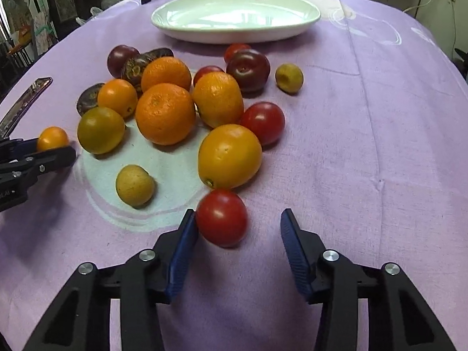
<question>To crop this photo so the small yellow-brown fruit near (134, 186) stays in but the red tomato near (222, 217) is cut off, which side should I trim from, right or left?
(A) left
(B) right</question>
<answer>(B) right</answer>
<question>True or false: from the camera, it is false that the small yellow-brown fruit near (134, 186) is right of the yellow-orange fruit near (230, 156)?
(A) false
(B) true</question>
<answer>(B) true</answer>
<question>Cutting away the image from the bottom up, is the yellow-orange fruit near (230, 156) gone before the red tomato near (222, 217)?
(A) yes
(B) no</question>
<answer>(B) no</answer>
